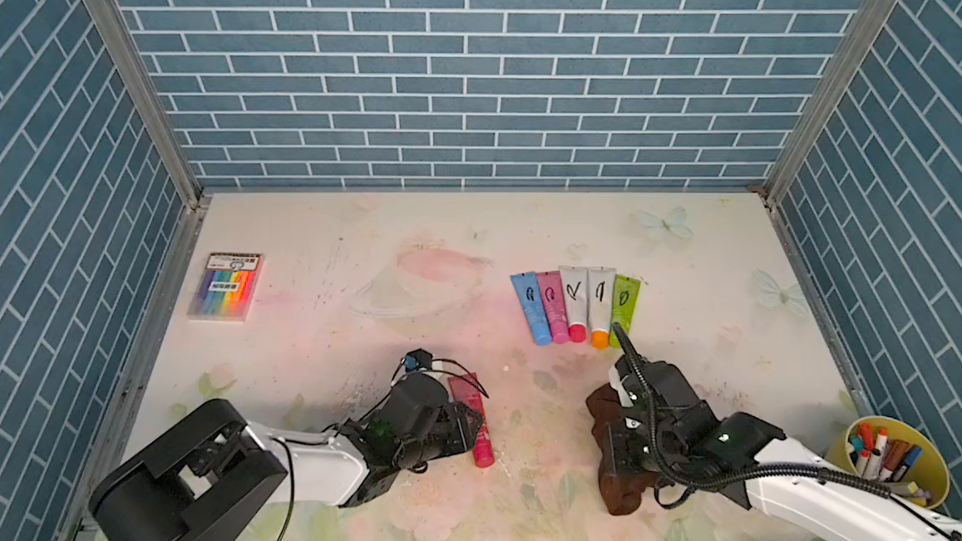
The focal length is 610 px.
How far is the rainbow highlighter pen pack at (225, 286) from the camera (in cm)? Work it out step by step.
Physical size: about 12.5 cm
Opposite edges: (216, 321), (234, 252)
Size in the image = sqrt((234 - 216)^2 + (321 - 252)^2) = 71 px
Distance = focal length * physical size / size in the image = 610 * 12.5 / 71 = 107.4 cm
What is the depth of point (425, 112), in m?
1.13
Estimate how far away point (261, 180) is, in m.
1.26
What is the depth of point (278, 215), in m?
1.21
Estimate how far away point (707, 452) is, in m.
0.61
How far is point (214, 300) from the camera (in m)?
1.05
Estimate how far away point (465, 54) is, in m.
1.03
